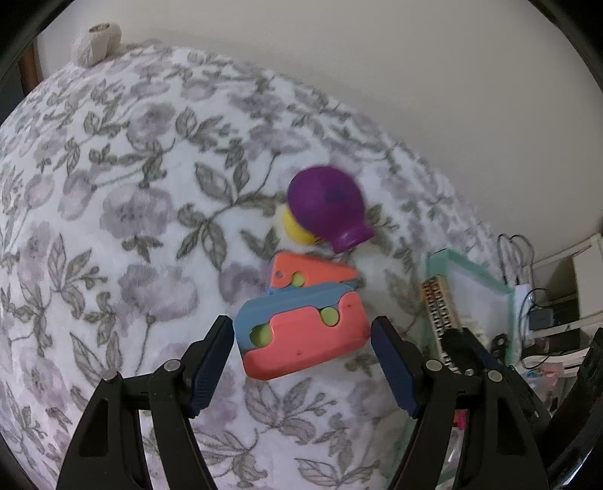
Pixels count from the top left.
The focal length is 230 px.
Operator: Which one's further back, the spot at x=412, y=250 or the spot at x=443, y=214?
Robot: The spot at x=443, y=214
Operator: Estimate the extra distance from the camera to the spot at x=264, y=97 compared with the spot at x=146, y=344.
Robot: ~11 cm
Operator: Is the spot at x=179, y=340 nearer than 9 cm to the camera or not?
Robot: No
Operator: The spot at x=469, y=334 is how far from the camera?
Robot: ~14 cm
Operator: Tell me the distance from the camera to the spot at x=113, y=326.
Robot: ~13 cm
Operator: Give an estimate of the distance between the spot at x=412, y=250 and the spot at x=443, y=214.
Robot: ~11 cm
